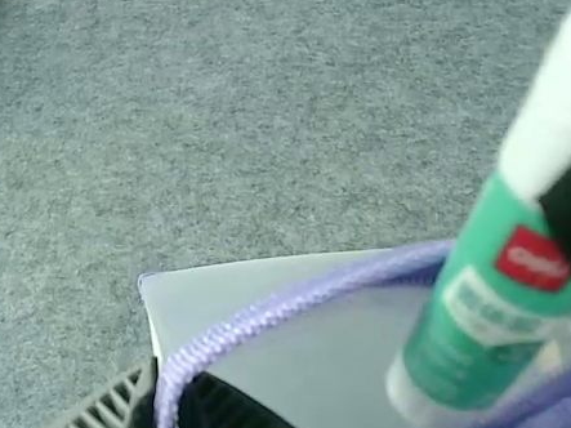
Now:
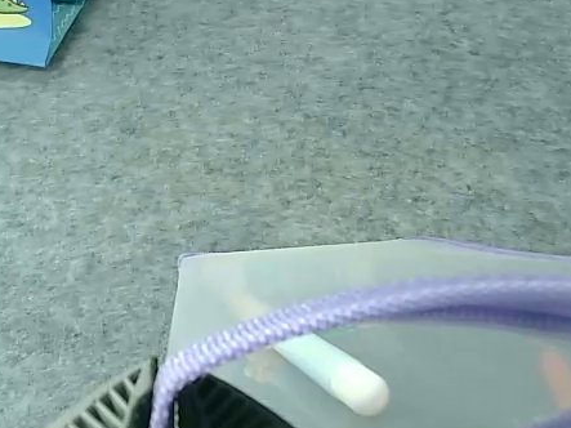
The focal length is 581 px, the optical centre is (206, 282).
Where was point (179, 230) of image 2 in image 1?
[78, 275]
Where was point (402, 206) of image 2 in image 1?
[286, 217]
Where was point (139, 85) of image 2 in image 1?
[21, 139]
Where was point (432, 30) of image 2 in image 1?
[289, 48]
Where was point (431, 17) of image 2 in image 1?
[286, 36]
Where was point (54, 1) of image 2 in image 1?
out of view
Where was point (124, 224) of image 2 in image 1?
[23, 279]
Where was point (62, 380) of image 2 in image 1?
out of view
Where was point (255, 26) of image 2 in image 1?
[126, 66]
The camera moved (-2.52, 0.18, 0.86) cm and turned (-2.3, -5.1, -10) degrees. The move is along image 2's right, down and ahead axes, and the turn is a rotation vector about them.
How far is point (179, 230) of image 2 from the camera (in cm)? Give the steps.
Same point in image 1: (78, 275)
Lens distortion: small
Without the rotation = (78, 275) rotated by (2.3, 5.1, 10) degrees = (136, 235)
Disparity in x = 136 - 179 = -43 px
Pixels from centre = 136 - 206 = -70 px
Depth = (focal length · move right - pixels from centre · move ahead) / disparity = (581 · (-2.52) - (-70) · 0.86) / (-43) = (-1464.12 - (-60.2)) / (-43) = -1403.92 / (-43) = 32.6 cm
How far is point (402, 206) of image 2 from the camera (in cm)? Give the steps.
Same point in image 1: (286, 217)
Lens distortion: small
Without the rotation = (286, 217) rotated by (2.3, 5.1, 10) degrees = (352, 212)
Disparity in x = 352 - 402 = -50 px
Pixels from centre = 352 - 206 = 146 px
Depth = (focal length · move right - pixels from centre · move ahead) / disparity = (581 · (-2.52) - 146 · 0.86) / (-50) = (-1464.12 - 125.56) / (-50) = -1589.68 / (-50) = 31.8 cm
